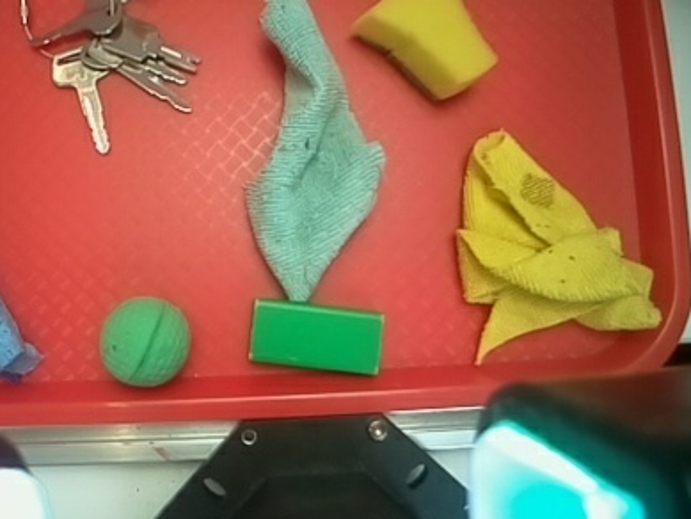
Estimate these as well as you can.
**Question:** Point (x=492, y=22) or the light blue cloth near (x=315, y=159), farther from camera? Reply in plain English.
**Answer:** Probably point (x=492, y=22).

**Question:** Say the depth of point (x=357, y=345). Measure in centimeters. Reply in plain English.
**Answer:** 26.7 centimeters, roughly.

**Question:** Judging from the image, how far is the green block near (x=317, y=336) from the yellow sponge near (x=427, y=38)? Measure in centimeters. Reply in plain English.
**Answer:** Approximately 14.5 centimeters.

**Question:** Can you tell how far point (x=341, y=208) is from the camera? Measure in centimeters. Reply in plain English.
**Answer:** It's about 27.7 centimeters away.

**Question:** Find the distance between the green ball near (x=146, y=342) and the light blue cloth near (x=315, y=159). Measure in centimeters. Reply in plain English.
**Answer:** Around 11.1 centimeters.

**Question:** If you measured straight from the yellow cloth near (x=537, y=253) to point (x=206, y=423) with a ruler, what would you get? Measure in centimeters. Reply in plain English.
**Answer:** Best guess: 17.1 centimeters.

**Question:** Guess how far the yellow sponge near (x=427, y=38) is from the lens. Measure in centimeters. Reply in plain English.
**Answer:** Roughly 27.2 centimeters.

